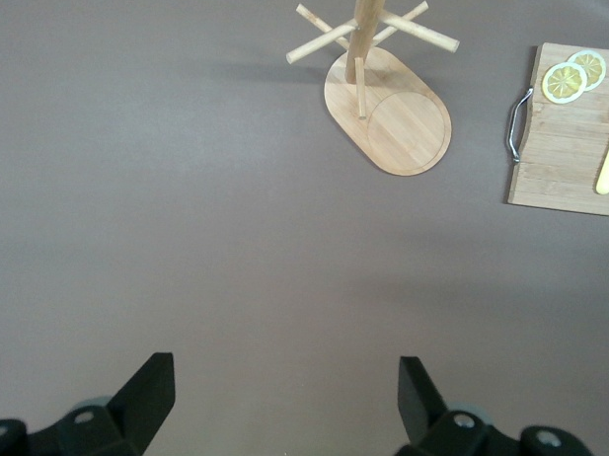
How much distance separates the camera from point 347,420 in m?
0.67

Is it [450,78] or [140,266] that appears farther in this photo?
[140,266]

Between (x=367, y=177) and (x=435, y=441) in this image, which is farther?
(x=367, y=177)

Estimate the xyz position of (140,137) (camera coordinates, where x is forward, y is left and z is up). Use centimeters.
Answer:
(62.1, 26.4, 14.6)

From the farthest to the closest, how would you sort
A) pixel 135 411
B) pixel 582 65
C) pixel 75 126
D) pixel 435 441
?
pixel 75 126 > pixel 582 65 > pixel 135 411 > pixel 435 441

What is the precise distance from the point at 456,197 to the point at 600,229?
0.776 feet

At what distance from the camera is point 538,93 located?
565 mm

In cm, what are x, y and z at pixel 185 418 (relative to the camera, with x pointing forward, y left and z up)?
(68.1, 21.4, -34.2)

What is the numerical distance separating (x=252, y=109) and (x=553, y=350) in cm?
63.7

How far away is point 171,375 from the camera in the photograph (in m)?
0.15

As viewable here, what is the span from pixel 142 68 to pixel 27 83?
0.626 feet

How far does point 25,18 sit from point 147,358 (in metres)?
0.58

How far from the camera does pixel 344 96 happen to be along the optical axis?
588 millimetres

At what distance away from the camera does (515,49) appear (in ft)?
1.88

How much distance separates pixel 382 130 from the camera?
1.938ft

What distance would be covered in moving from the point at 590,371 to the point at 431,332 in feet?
0.91

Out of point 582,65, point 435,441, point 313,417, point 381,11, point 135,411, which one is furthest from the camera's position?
point 313,417

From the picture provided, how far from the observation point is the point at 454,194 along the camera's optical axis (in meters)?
0.60

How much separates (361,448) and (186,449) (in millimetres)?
318

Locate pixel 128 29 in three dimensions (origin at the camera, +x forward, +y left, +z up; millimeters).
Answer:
(600, 274, 310)

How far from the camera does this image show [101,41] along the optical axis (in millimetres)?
605

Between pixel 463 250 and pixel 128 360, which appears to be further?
pixel 128 360

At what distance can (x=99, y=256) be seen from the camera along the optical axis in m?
0.65
